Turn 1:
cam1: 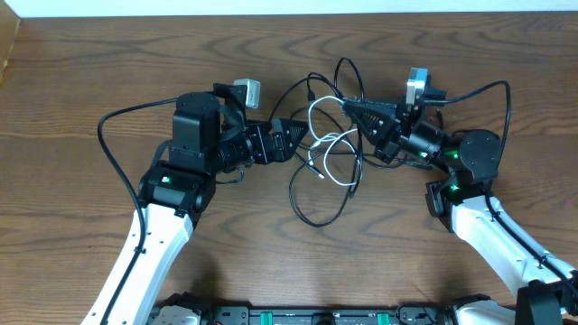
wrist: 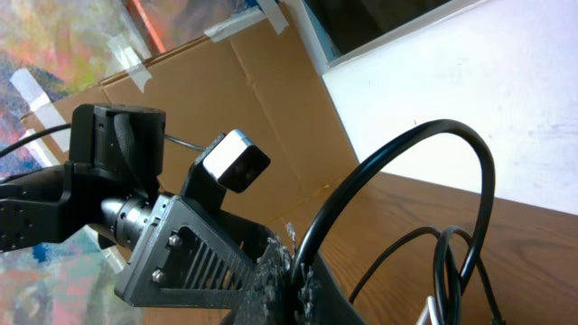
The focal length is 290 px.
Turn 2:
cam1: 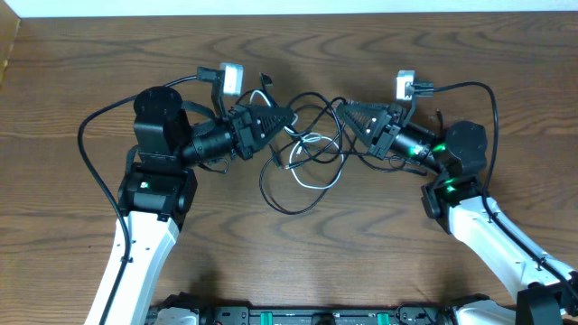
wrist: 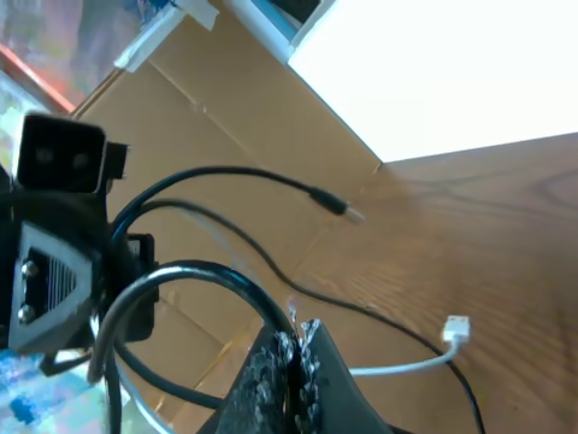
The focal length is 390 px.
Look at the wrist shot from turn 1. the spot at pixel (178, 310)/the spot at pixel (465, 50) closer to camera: the spot at pixel (465, 50)
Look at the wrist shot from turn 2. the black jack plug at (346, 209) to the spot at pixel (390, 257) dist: 32.5cm
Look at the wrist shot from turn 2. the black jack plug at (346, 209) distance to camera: 97.5cm
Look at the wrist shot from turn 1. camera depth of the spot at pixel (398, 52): 63.4cm
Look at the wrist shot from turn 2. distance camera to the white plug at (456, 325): 44.8cm
